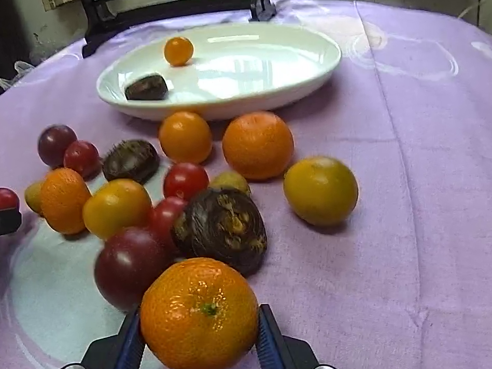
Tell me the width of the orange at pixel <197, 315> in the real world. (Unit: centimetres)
~4 centimetres
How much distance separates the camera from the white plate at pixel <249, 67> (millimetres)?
~318 millimetres
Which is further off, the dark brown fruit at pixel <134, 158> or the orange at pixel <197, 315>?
the dark brown fruit
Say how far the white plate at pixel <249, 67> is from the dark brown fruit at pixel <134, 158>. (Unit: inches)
~7 inches
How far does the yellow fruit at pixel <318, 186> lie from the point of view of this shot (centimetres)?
~15 centimetres
